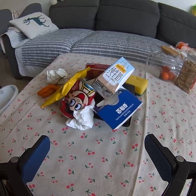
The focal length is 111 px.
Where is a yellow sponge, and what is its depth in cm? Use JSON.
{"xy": [137, 84], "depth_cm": 31.2}
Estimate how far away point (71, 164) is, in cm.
17.5
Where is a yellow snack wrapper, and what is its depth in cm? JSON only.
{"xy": [66, 89], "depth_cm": 21.1}
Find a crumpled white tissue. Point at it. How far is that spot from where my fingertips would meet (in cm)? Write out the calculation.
Where the fingertips would meet: at (99, 132), depth ≈ 12.9 cm
Crumpled white tissue: at (82, 119), depth ≈ 21.4 cm
Ahead = object depth - fingertip depth = 21.4 - 12.9 = 8.5 cm
Right of the fingertips ≈ -3.1 cm
Down from the fingertips ≈ -0.1 cm
Distance = sqrt(ahead^2 + right^2 + down^2) = sqrt(8.5^2 + (-3.1)^2 + (-0.1)^2) = 9.0 cm
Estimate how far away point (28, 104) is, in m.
0.28
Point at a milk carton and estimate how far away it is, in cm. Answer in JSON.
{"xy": [117, 75], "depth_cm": 23.0}
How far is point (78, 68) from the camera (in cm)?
42.3
